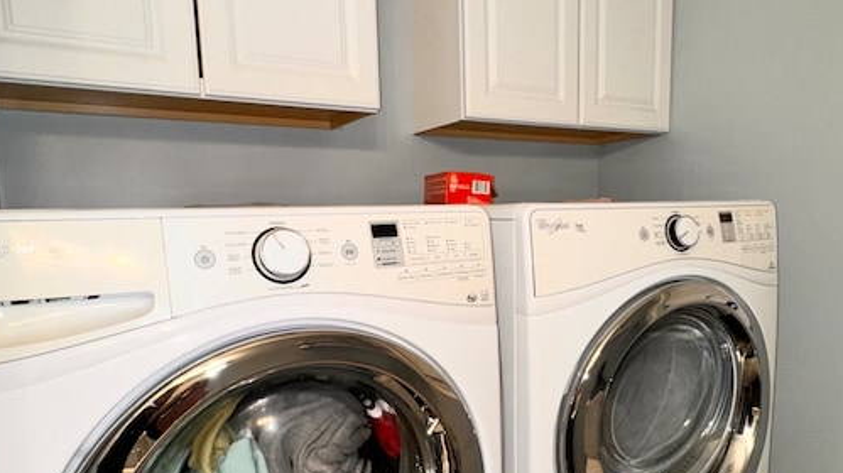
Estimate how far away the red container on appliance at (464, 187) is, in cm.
130.9
